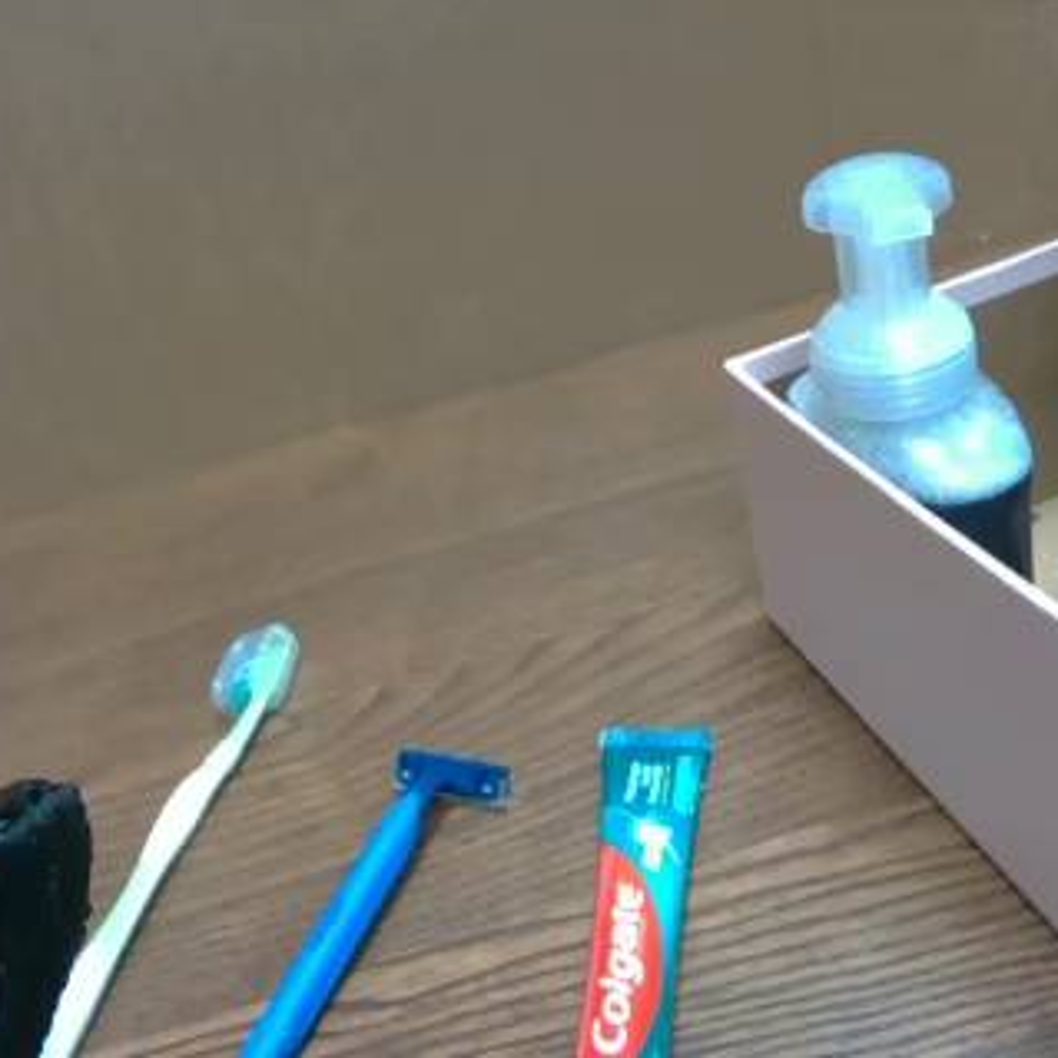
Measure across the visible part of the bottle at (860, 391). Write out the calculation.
Actual size ≈ 5.0 cm
Edge pixels: (797, 411), (977, 355)
Apparent size = √((977 - 797)² + (411 - 355)²) = 189 px
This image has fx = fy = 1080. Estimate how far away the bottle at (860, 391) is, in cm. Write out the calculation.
Depth = focal length × actual size / apparent size = 1080 × 5.0 / 189 = 28.6 cm
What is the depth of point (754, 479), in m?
0.34
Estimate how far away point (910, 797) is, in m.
0.31
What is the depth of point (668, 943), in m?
0.27
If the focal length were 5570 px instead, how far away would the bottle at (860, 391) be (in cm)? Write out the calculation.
Depth = focal length × actual size / apparent size = 5570 × 5.0 / 189 = 147.4 cm
